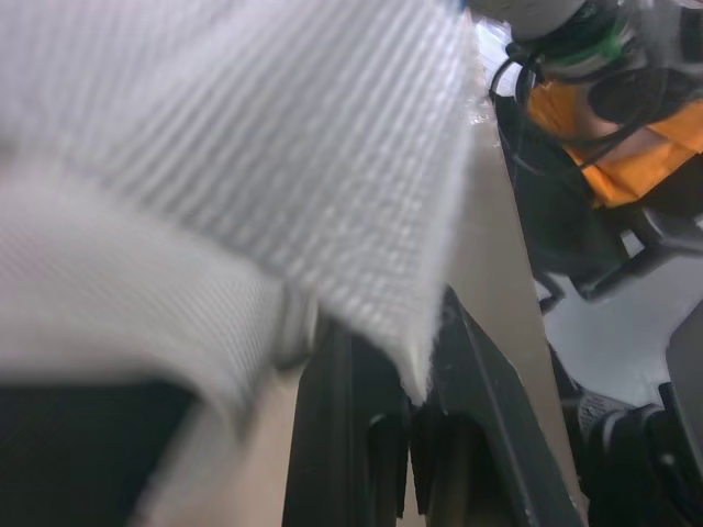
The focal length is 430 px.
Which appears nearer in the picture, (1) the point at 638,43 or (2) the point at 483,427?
(2) the point at 483,427

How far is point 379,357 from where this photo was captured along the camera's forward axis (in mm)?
66

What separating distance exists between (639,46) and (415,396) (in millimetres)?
303

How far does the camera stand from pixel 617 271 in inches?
35.34

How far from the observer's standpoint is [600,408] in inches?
12.72

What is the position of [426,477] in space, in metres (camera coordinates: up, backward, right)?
(-0.033, -0.065, 0.011)

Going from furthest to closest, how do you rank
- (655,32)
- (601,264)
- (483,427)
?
(601,264), (655,32), (483,427)

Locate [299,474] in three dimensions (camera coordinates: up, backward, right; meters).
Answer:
(-0.027, -0.055, -0.007)

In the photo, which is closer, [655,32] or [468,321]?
[468,321]

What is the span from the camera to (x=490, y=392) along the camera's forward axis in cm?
6.2

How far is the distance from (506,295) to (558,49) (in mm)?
165

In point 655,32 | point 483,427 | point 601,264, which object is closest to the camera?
point 483,427

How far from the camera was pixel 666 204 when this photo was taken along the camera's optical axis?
873mm

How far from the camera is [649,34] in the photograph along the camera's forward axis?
0.26 meters

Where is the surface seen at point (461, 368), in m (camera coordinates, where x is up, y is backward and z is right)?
(-0.016, -0.065, 0.016)

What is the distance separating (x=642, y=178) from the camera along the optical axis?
87.9cm

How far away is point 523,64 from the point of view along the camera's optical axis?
30.2 centimetres

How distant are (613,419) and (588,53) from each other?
250 mm

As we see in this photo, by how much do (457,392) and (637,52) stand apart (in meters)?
0.30

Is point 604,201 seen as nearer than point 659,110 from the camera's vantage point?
No

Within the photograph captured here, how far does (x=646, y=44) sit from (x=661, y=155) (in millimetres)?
729

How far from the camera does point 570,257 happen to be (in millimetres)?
882

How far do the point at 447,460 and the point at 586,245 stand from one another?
0.97m
